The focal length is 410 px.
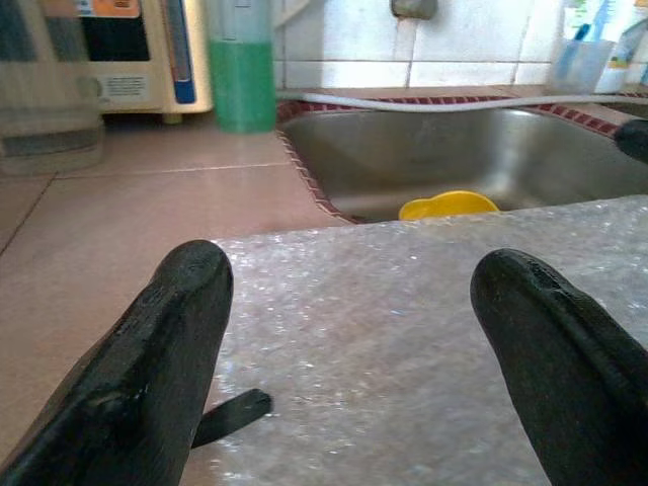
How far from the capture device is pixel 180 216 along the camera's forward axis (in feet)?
0.858

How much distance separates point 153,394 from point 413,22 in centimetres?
63.6

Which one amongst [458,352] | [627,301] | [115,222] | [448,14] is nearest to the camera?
[458,352]

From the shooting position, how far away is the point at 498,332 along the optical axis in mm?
92

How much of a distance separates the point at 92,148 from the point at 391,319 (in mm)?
285

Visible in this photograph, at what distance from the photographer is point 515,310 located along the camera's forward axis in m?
0.086

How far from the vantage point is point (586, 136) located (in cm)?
52.9

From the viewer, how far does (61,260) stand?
8.52 inches

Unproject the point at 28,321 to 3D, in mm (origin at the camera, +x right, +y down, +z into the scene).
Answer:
(-134, 33, 180)

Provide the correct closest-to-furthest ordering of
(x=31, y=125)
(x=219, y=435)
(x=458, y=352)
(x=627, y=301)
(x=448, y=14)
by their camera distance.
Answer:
(x=219, y=435)
(x=458, y=352)
(x=627, y=301)
(x=31, y=125)
(x=448, y=14)

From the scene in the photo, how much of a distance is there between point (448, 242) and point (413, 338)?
0.245 feet

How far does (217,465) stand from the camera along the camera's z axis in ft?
0.394

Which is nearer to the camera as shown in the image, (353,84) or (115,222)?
(115,222)

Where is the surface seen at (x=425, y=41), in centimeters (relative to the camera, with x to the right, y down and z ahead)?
(14.5, -30.6, 59.5)

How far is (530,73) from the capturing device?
67.5 centimetres

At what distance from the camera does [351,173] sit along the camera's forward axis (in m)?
0.567

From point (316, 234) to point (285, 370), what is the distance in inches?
3.48

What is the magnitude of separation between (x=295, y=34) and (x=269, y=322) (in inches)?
19.27

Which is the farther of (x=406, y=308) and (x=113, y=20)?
(x=113, y=20)

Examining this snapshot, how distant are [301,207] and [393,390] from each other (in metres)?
0.168

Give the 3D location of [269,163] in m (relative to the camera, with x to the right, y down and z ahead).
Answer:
(-0.049, -0.071, 0.345)

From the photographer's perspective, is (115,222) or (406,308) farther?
(115,222)

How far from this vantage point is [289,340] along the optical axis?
158mm
